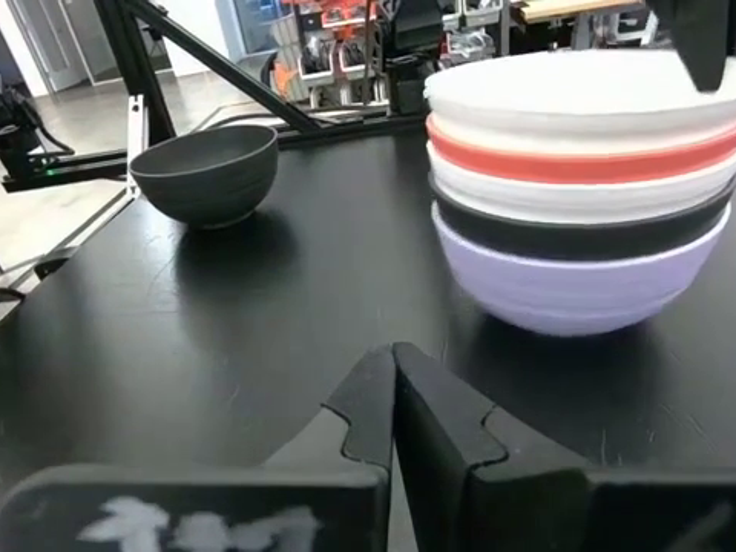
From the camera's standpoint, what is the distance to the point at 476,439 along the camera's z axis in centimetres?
6.4

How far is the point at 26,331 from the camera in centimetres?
37.1

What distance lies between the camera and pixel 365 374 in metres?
0.086

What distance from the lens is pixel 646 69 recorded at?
0.914 ft

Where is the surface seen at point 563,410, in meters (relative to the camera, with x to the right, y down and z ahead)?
(0.092, 0.064, 0.240)

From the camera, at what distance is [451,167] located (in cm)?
23.1

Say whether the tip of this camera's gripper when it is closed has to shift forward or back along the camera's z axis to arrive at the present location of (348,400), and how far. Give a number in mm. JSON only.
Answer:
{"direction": "back", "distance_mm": 34}

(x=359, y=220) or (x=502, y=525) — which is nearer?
(x=502, y=525)

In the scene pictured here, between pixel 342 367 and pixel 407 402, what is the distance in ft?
0.678

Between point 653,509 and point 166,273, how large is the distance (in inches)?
16.76

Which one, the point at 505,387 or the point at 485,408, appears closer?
the point at 485,408

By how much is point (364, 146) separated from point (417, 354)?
52.6 cm

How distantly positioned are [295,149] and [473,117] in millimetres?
455

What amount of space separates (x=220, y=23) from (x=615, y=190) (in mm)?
5286

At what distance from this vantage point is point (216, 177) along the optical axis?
414mm

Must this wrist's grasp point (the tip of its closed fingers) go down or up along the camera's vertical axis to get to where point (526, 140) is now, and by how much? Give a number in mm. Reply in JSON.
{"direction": "up", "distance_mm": 72}

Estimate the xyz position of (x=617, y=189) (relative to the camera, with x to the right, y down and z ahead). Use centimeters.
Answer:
(9.5, -3.3, 19.4)

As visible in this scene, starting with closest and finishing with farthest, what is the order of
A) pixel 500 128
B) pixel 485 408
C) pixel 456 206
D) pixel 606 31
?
pixel 485 408 → pixel 500 128 → pixel 456 206 → pixel 606 31

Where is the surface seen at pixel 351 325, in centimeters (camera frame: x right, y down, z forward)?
(-1.1, 3.2, 31.6)

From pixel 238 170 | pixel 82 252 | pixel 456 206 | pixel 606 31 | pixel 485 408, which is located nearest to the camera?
pixel 485 408

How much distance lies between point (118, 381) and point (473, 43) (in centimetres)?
199.9

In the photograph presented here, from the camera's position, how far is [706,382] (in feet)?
0.788

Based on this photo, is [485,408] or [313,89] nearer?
[485,408]

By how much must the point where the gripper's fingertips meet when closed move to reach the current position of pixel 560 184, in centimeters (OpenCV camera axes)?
(7.1, -5.5, 9.1)

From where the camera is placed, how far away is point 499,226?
0.733 feet

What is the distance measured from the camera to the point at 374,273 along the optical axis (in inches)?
14.29

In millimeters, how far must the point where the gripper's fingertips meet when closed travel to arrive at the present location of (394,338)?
192
